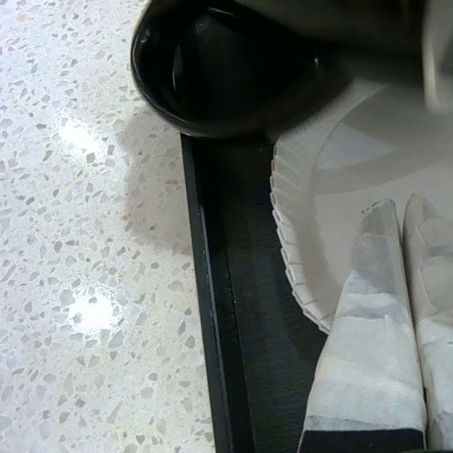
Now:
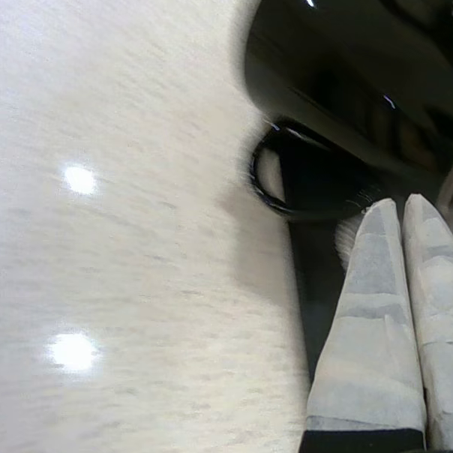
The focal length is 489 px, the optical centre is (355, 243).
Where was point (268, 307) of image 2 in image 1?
[170, 257]
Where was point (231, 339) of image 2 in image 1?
[121, 304]
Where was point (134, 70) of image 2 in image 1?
out of view
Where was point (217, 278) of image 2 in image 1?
[101, 221]
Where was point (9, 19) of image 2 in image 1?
out of view
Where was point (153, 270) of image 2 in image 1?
[16, 216]
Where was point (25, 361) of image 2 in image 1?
out of view
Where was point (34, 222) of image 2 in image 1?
out of view
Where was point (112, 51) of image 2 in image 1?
out of view
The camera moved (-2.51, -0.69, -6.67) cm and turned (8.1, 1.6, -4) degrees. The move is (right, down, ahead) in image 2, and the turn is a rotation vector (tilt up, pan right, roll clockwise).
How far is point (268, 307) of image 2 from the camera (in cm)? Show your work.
In image 1: (170, 257)
Lens distortion: small
Corrected for the turn = (170, 257) rotated by (-8.1, -1.6, 4) degrees = (149, 314)
Disparity in x = 149 - 268 = -119 px
Pixels from centre = 149 - 355 = -206 px
Depth = (focal length × move right - pixels from centre × move ahead) / disparity = (489 × (-2.51) - (-206) × (-6.67)) / (-119) = (-1227.39 - 1374.02) / (-119) = -2601.41 / (-119) = 21.9 cm
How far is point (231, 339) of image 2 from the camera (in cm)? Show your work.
In image 1: (121, 304)
Lens distortion: small
Corrected for the turn = (121, 304) rotated by (-8.1, -1.6, 4) degrees = (91, 359)
Disparity in x = 91 - 231 = -140 px
Pixels from centre = 91 - 355 = -264 px
Depth = (focal length × move right - pixels from centre × move ahead) / disparity = (489 × (-2.51) - (-264) × (-6.67)) / (-140) = (-1227.39 - 1760.88) / (-140) = -2988.27 / (-140) = 21.3 cm
